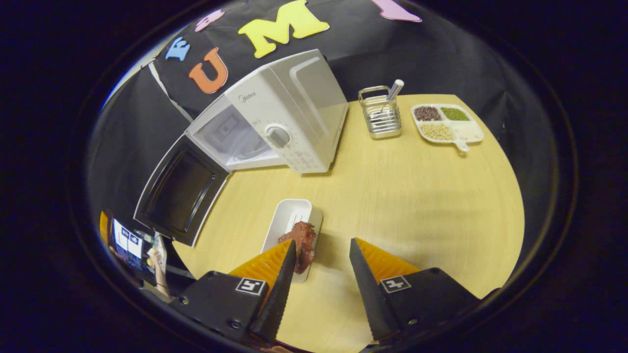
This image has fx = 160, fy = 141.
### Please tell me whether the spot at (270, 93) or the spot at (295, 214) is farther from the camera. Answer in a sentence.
The spot at (295, 214) is more distant.

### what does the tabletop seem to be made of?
Looks like light wood or a wood-effect laminate.

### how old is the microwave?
Can't tell its age from a photo.

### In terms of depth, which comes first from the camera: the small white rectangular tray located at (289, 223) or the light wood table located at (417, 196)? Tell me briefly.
Going with the light wood table.

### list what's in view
An open white microwave, a white dish with a reddish-brown item, a small metal basket with a light-coloured handle sticking out, a divided tray of what look like beans or grains, a table, colourful letters on a dark backdrop, a screen at the left edge and the gripper's two jaws.

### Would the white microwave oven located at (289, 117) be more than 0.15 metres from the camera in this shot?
Yes

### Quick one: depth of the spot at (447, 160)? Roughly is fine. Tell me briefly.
Somewhere near 0.20 metres.

